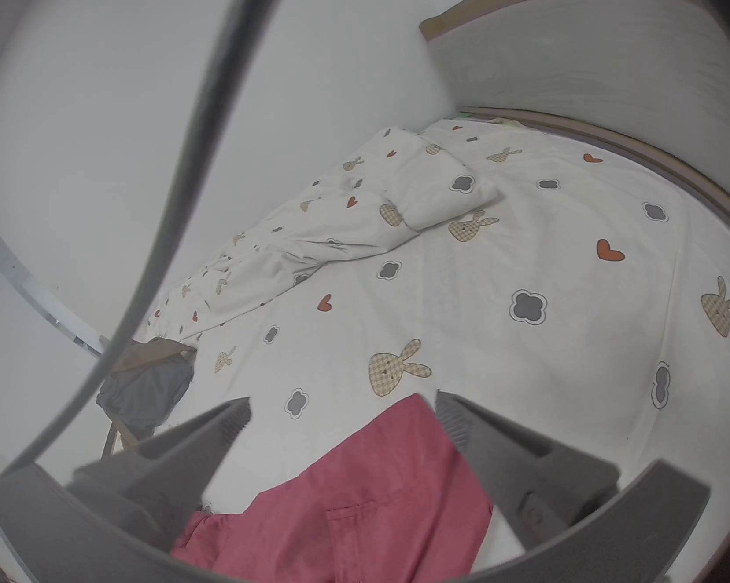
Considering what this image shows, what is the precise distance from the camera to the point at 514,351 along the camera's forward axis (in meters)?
0.222

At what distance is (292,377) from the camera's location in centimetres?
35.8

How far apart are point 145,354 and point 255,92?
989 millimetres

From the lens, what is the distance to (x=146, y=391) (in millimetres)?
436

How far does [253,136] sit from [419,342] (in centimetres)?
95.4

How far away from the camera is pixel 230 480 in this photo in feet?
0.876

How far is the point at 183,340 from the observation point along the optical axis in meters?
0.725

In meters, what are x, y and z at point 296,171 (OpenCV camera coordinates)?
(-0.277, -0.501, 0.855)

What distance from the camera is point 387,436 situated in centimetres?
22.6

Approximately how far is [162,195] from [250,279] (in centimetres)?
75.2

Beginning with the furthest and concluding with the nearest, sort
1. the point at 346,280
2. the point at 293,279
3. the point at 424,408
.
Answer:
the point at 293,279 → the point at 346,280 → the point at 424,408

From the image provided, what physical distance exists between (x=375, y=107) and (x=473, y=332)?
0.931 metres

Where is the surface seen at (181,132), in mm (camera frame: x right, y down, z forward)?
(-736, -652, 629)

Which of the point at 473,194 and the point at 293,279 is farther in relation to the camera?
the point at 293,279

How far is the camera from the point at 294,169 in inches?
33.42

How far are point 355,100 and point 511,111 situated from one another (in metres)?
0.569

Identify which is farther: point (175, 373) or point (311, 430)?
point (175, 373)

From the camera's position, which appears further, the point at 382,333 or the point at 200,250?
the point at 200,250

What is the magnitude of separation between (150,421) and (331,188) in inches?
36.51

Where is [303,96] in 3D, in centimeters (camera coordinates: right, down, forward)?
(-21.9, -74.4, 68.2)

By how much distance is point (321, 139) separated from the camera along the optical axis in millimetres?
797

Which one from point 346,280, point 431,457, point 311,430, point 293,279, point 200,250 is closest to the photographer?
point 431,457

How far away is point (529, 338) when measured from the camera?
22.1 cm
